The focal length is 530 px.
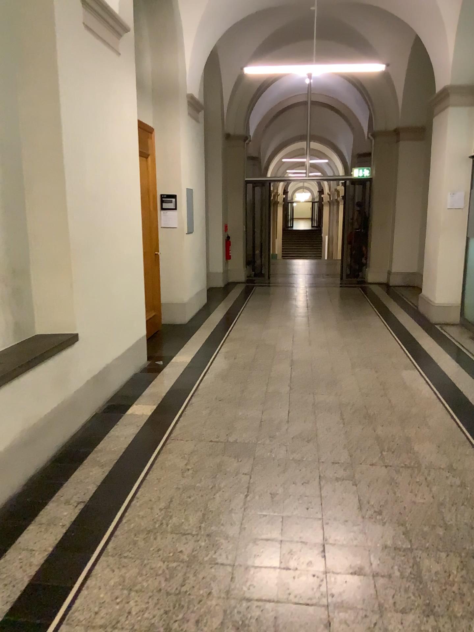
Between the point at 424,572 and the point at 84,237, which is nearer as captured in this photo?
the point at 424,572

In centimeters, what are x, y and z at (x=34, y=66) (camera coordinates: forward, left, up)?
(329, 126, 152)

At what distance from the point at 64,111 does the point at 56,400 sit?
74.3 inches

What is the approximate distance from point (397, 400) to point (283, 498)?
1753mm

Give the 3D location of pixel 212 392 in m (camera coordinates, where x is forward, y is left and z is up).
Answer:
(4.43, 0.20, -0.70)

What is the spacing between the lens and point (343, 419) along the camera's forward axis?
3.86 metres

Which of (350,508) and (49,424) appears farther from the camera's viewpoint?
(49,424)

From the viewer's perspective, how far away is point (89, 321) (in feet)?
12.9

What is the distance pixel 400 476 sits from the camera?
10.0ft

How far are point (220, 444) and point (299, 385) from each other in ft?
4.34

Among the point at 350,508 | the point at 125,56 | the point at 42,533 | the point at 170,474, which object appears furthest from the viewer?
the point at 125,56

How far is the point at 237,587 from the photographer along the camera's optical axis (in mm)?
2168

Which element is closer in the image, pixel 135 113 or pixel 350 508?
pixel 350 508

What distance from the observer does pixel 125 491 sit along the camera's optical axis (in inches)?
114

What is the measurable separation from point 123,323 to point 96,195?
1228 mm

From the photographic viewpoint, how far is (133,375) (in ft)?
15.9

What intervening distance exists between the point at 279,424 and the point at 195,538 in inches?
55.3

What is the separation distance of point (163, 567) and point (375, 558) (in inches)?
37.2

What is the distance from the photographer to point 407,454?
10.9ft

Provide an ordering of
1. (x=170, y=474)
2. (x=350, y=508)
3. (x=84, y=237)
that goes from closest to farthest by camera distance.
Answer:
1. (x=350, y=508)
2. (x=170, y=474)
3. (x=84, y=237)

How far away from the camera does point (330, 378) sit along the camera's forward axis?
4785mm

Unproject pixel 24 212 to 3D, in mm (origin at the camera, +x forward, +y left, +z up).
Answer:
(3404, 1369, 627)

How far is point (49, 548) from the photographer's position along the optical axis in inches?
95.2
